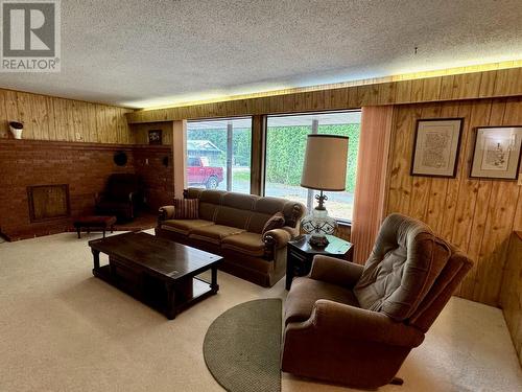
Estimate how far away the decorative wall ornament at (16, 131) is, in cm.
431.1
